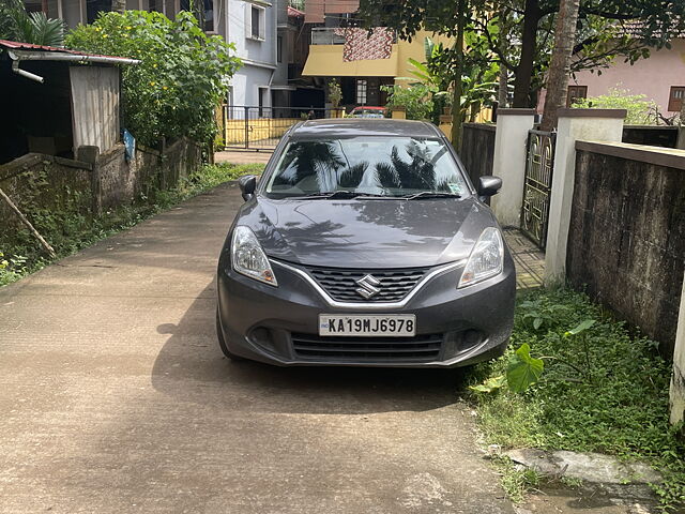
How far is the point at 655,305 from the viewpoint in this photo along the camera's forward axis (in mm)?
4742

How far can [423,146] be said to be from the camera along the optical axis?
605 centimetres

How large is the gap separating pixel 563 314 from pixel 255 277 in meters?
2.53

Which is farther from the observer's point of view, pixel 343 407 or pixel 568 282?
pixel 568 282

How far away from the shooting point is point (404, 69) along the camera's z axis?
1286 inches

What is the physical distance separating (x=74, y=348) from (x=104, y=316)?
824 millimetres

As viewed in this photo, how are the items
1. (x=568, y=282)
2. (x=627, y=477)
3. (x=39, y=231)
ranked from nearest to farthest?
(x=627, y=477) → (x=568, y=282) → (x=39, y=231)

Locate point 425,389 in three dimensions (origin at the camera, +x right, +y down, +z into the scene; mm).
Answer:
(532, 848, 4676)

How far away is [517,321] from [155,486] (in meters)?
3.28

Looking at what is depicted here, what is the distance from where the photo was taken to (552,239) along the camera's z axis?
696cm

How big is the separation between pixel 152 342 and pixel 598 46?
12468 mm

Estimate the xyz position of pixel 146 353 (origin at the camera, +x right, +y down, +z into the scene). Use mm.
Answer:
(-1417, 699, 5262)

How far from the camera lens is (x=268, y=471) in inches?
139

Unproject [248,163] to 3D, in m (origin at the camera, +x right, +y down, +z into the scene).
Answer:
(-2.73, -2.73, 21.30)

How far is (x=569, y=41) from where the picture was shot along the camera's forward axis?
1044cm

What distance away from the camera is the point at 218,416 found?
13.8ft

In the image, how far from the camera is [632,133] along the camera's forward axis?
1147 cm

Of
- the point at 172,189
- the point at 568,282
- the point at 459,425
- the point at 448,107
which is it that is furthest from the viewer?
the point at 448,107

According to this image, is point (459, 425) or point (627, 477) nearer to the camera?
point (627, 477)

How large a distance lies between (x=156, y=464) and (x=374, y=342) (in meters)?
1.44

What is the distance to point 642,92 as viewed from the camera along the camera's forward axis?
27469 mm

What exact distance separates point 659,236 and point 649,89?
2515 centimetres
